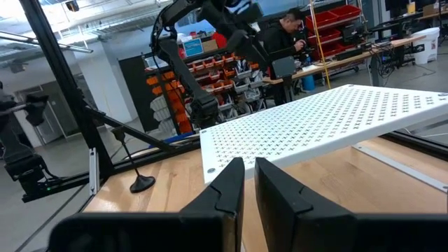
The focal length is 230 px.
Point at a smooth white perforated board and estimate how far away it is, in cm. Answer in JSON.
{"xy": [296, 131], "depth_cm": 30.2}
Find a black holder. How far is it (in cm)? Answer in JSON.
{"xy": [143, 183], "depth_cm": 59.1}
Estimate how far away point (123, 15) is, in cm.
413.3
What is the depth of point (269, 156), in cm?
25.5
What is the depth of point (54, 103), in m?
4.28
